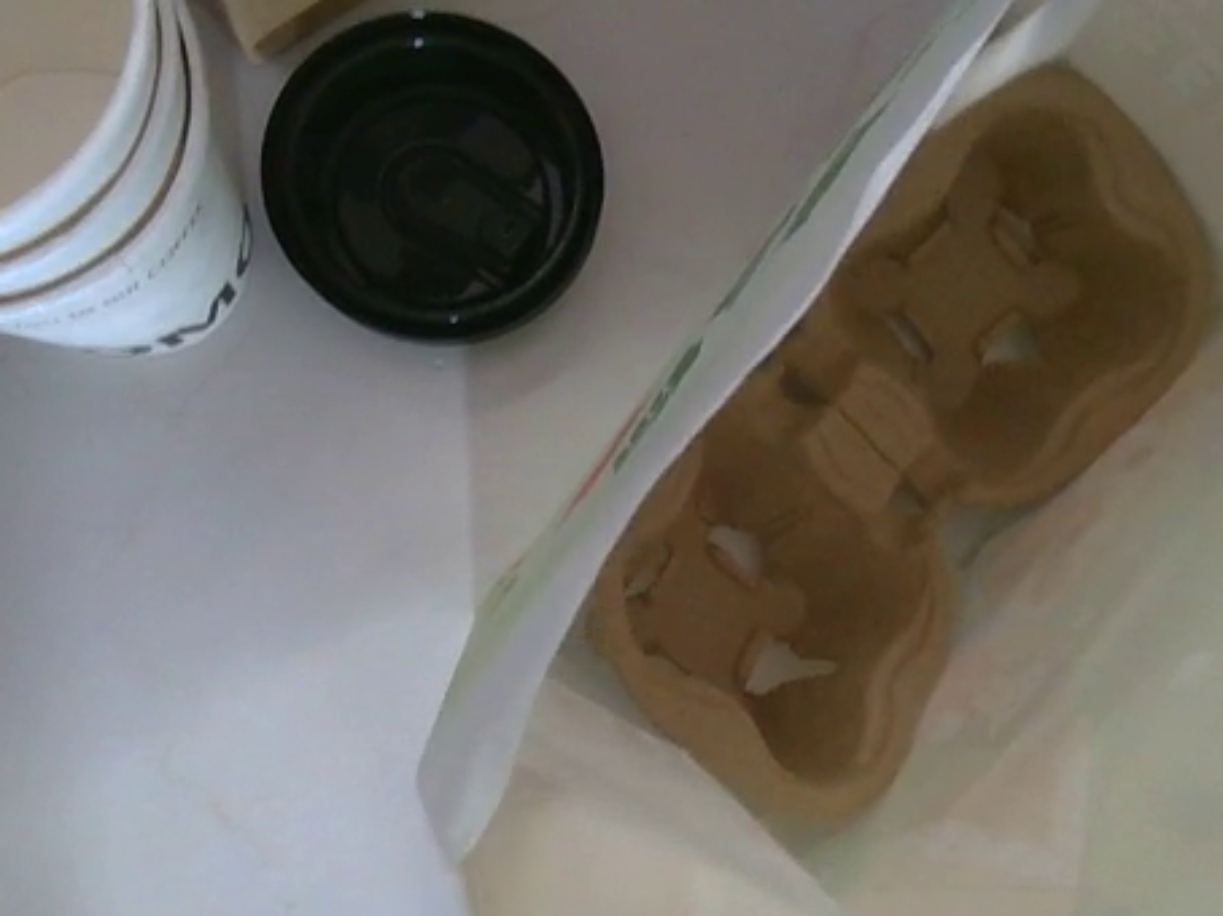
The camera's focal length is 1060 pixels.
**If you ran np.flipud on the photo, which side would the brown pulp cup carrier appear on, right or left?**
right

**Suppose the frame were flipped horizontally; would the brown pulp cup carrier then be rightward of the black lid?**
no

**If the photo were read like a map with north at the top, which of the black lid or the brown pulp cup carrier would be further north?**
the black lid

